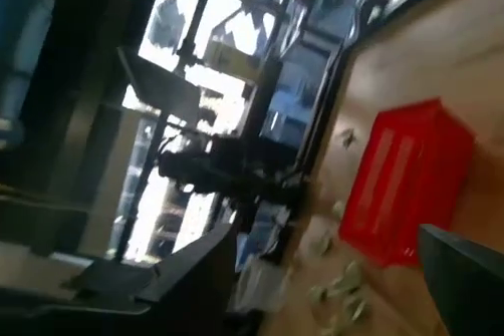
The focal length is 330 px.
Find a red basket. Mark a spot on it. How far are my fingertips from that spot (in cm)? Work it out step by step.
Where the fingertips would meet: pixel (329, 236), depth ≈ 10.9 cm
Red basket: pixel (412, 174), depth ≈ 28.5 cm
Forward = object depth - fingertip depth = 28.5 - 10.9 = 17.6 cm
Right of the fingertips ≈ 8.9 cm
Down from the fingertips ≈ -2.4 cm
Straight-line distance = √(forward² + right² + down²) = √(17.6² + 8.9² + (-2.4)²) = 19.9 cm
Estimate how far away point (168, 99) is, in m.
1.313
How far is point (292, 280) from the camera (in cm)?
62.5
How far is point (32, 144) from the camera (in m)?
2.546
